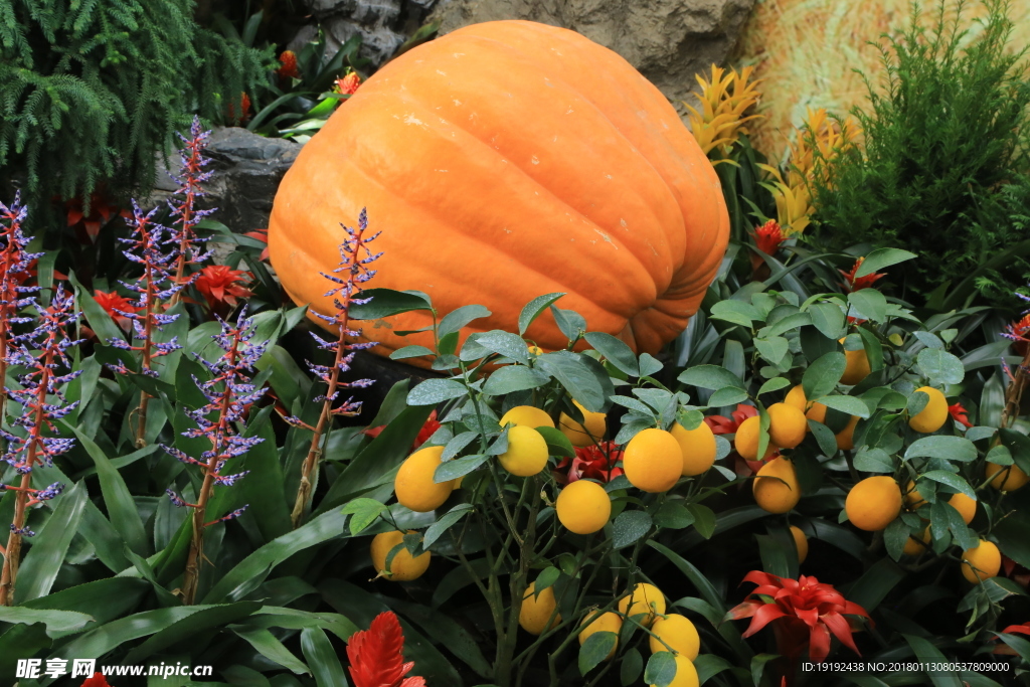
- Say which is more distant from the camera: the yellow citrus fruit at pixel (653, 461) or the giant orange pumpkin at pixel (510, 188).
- The giant orange pumpkin
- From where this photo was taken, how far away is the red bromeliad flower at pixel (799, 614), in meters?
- 1.10 m
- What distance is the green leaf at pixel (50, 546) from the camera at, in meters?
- 1.05 m
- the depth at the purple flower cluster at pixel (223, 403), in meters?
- 0.96 m
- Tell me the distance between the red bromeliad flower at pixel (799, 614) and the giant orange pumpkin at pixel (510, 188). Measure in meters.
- 0.62 m
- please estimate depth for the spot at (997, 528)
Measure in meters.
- 1.22 m
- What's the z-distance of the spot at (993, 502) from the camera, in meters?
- 1.24 m
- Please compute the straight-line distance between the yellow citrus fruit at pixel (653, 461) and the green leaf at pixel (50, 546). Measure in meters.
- 0.56 m
